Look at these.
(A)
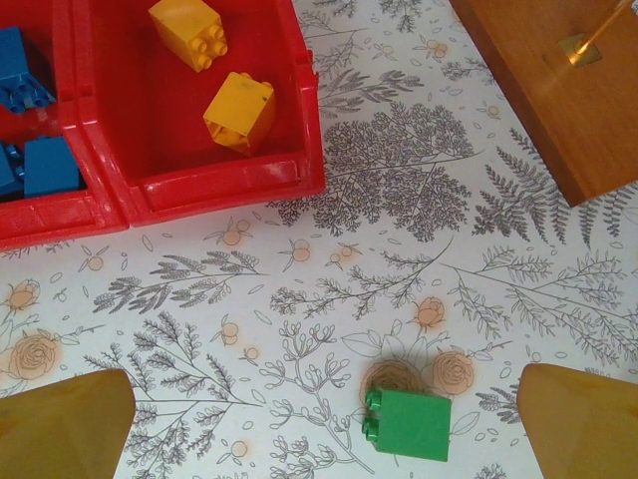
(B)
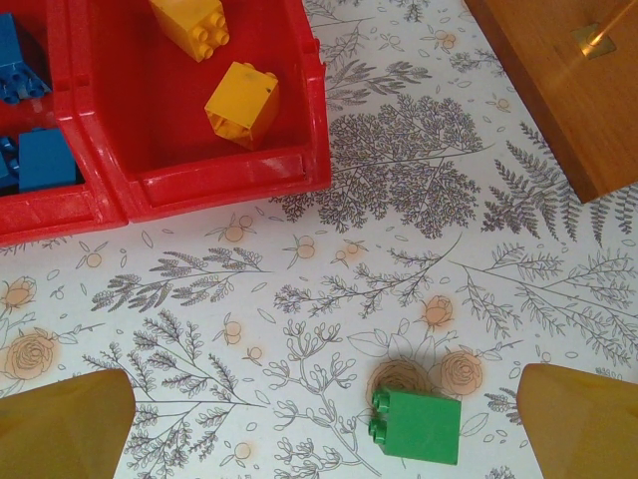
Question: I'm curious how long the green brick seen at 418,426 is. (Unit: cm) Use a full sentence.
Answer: The estimate for the length of the green brick seen at 418,426 is 4.8 cm.

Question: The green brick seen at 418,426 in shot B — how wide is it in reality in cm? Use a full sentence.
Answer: A gripper closing on the green brick seen at 418,426 in shot B needs an opening of about 3.3 cm.

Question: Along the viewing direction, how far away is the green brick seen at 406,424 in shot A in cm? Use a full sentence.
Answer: The camera depth at the green brick seen at 406,424 in shot A is 20.7 cm.

